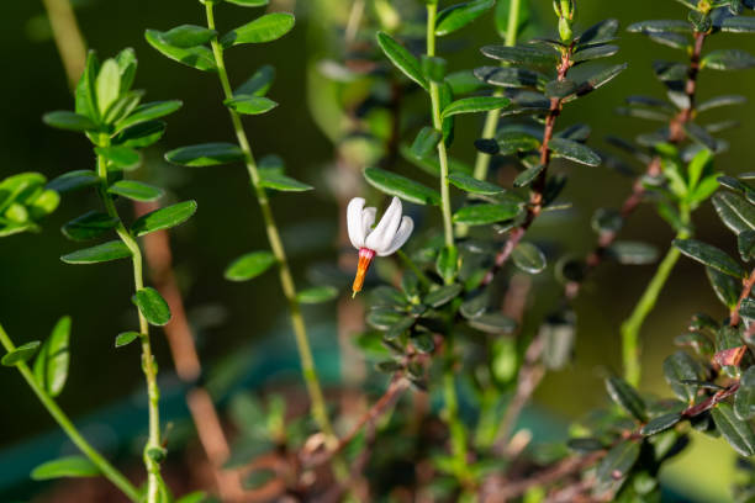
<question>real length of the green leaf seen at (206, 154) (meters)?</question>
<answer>0.011 m</answer>
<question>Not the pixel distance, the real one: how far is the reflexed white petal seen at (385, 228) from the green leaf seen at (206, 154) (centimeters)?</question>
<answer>2.8 cm</answer>
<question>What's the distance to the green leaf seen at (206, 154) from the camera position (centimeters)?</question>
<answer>15.0 cm</answer>
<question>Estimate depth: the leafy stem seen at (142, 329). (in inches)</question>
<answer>5.9 in</answer>
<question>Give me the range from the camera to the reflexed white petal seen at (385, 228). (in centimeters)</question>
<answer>14.5 cm</answer>
